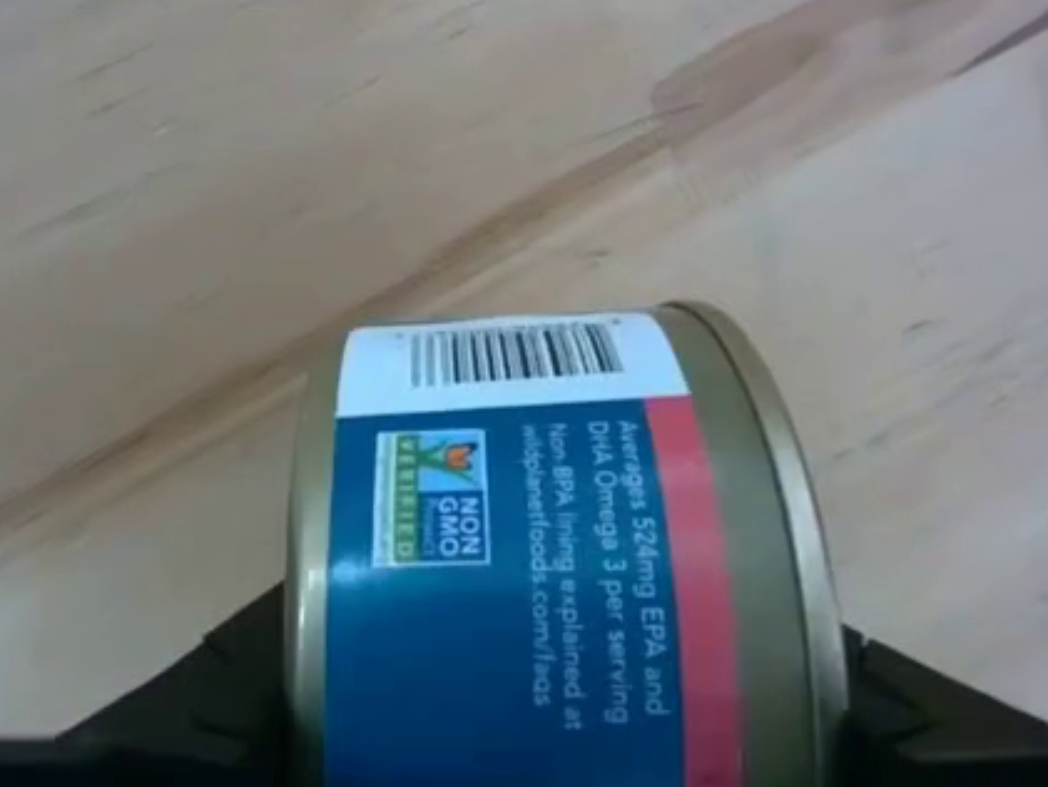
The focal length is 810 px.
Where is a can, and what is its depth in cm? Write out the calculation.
Pixel: (618, 743)
Edge pixels: (288, 591), (831, 584)
Span in the image = sqrt((831 - 288)^2 + (591 - 584)^2) = 543 px
Actual span: about 4.4 cm
Depth = focal length * actual span / span in the image = 810 * 4.4 / 543 = 6.6 cm
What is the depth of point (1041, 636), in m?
0.16
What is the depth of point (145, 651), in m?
0.14
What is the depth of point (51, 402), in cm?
12.7
